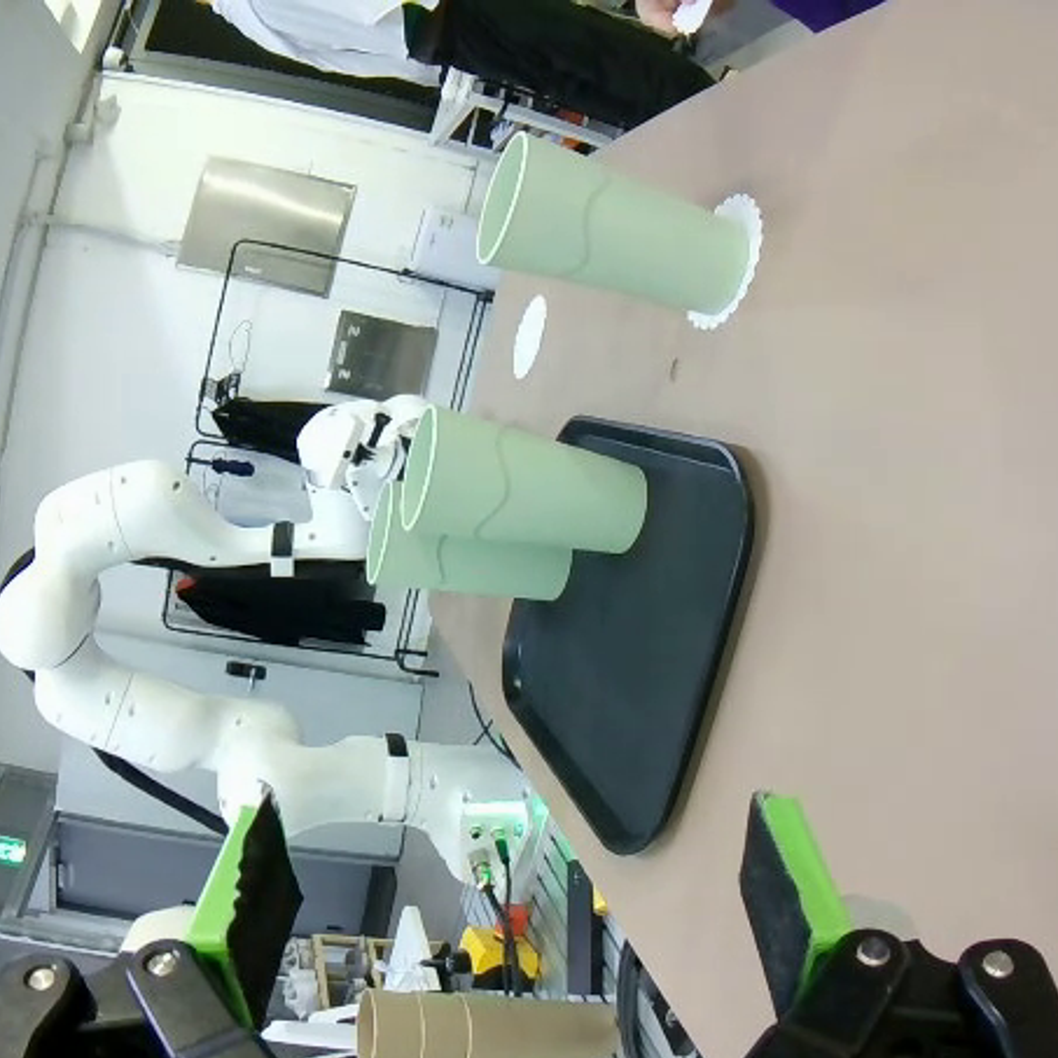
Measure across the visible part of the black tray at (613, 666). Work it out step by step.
Actual size ≈ 26.5 cm
Opposite edges: (573, 799), (671, 434)
Size in pixels = √((671 − 573)² + (799 − 434)²) = 378 px
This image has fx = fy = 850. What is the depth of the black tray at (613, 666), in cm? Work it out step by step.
Distance = focal length × actual size ÷ size in pixels = 850 × 26.5 ÷ 378 = 59.6 cm
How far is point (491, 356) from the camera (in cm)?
106.3
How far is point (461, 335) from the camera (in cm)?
422.6
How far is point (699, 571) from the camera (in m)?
0.500
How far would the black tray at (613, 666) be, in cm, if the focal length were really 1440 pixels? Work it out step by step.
Distance = focal length × actual size ÷ size in pixels = 1440 × 26.5 ÷ 378 = 101.0 cm
